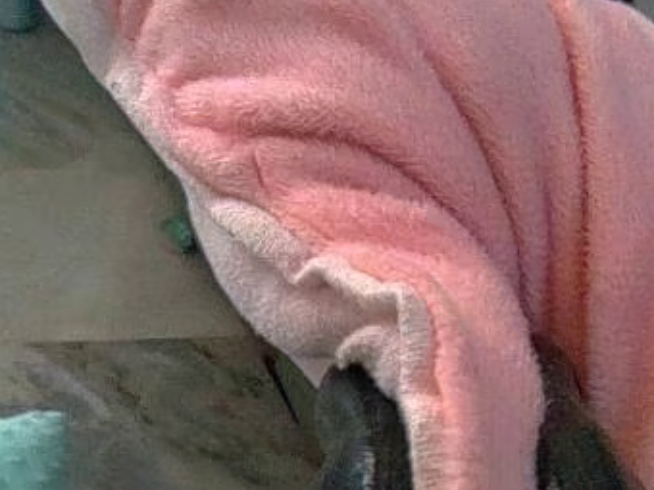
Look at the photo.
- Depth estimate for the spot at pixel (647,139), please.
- Roughly 10.7 centimetres.
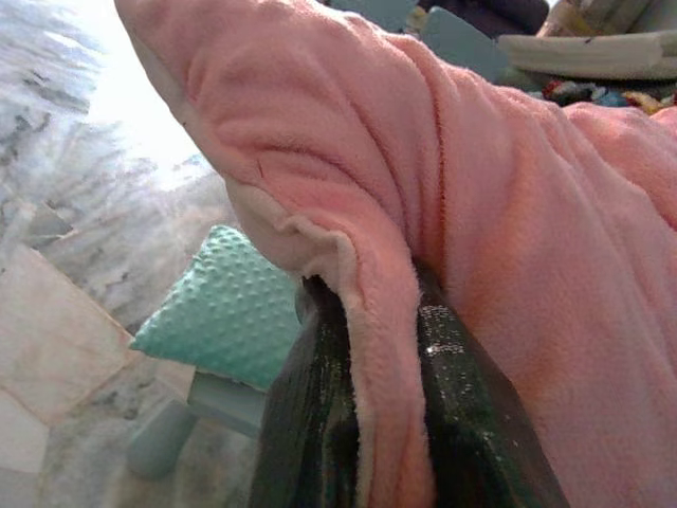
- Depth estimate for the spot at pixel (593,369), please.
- Roughly 8.6 centimetres.
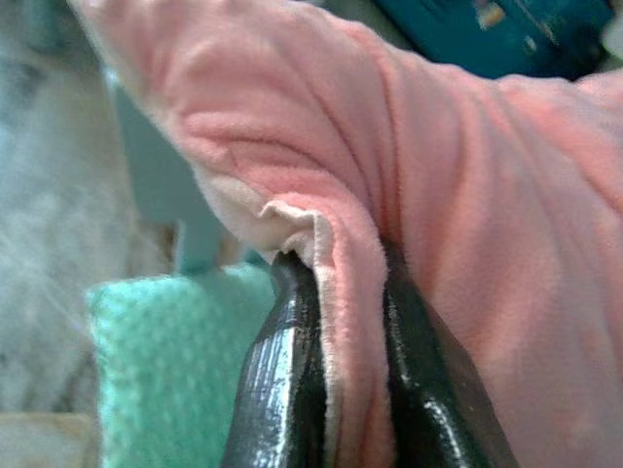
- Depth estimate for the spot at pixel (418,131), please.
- Roughly 11.1 centimetres.
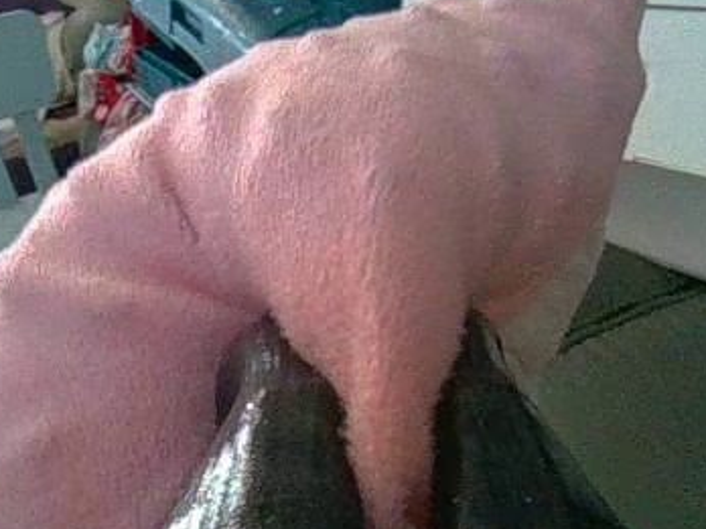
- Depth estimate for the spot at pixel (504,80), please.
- Roughly 11.5 centimetres.
